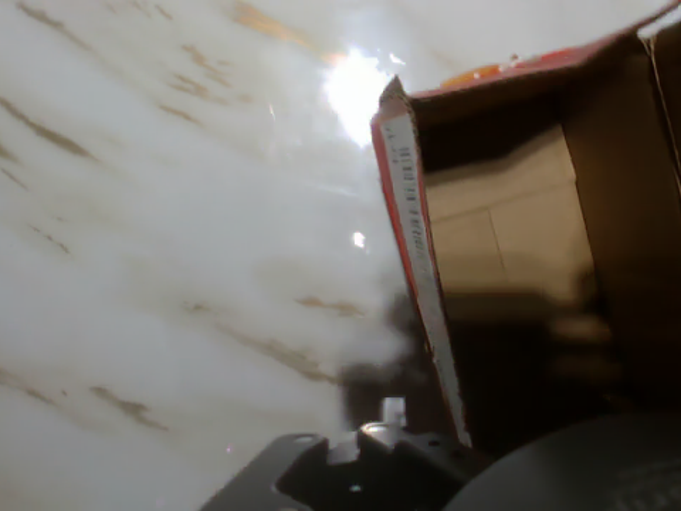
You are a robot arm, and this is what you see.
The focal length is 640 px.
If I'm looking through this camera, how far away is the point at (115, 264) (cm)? about 42.9 centimetres
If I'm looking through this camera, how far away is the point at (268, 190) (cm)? about 41.8 centimetres
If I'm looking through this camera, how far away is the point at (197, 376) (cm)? about 43.5 centimetres
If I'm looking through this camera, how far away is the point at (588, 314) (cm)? about 41.1 centimetres
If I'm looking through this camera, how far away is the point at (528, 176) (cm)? about 40.3 centimetres
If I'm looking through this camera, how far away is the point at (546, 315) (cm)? about 41.3 centimetres
